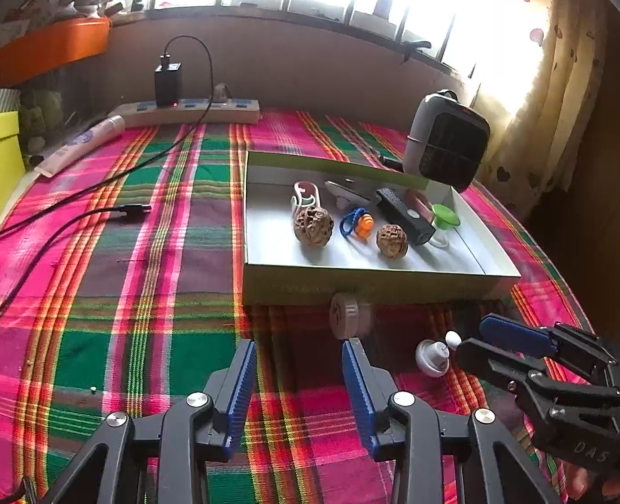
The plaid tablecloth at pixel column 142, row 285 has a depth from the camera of 154 millimetres.
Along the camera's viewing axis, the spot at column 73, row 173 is 224 millimetres out.
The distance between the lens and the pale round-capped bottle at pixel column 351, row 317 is 143 millimetres.
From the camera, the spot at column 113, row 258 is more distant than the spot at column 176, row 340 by 28 millimetres.
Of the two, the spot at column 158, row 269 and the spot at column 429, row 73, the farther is the spot at column 429, row 73.
